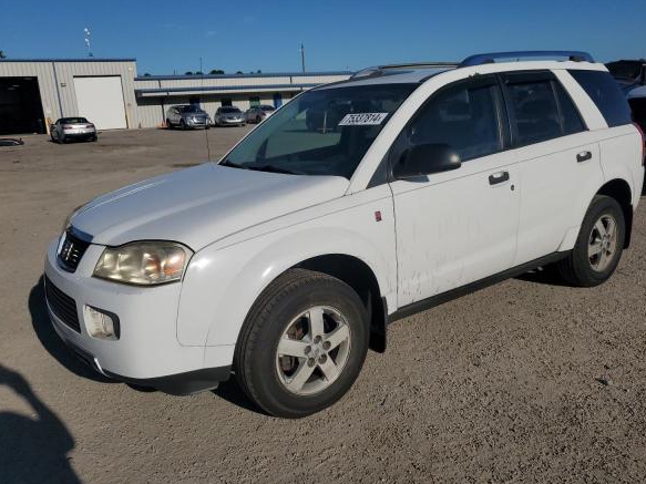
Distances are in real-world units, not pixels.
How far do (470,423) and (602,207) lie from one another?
8.00ft

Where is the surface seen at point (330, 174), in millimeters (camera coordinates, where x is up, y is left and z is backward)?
(395, -46, -3199)

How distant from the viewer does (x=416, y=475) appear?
8.21 feet

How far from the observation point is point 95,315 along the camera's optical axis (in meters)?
2.71

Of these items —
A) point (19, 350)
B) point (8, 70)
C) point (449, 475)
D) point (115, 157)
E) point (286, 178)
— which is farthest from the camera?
point (8, 70)

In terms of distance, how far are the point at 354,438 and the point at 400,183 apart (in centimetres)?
142

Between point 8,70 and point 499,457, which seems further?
point 8,70

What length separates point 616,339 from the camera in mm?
3721

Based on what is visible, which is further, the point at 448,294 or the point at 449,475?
the point at 448,294

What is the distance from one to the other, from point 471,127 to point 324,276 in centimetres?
154

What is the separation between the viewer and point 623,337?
12.3 ft

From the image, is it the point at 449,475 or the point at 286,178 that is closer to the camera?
the point at 449,475

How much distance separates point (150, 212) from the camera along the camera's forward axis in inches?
118

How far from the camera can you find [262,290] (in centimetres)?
268

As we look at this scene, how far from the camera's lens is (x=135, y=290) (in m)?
2.55

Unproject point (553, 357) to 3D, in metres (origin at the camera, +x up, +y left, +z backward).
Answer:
(-0.75, -1.49, -3.52)

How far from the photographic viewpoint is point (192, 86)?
4913 centimetres

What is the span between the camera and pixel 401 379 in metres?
3.37

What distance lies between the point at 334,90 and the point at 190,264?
2.13 metres

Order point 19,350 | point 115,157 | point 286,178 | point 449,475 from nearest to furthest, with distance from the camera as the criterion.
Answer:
point 449,475 < point 286,178 < point 19,350 < point 115,157

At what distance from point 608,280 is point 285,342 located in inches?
133

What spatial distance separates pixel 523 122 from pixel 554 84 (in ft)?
1.98

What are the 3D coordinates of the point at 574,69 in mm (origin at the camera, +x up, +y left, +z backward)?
(1396, -2031, -4385)
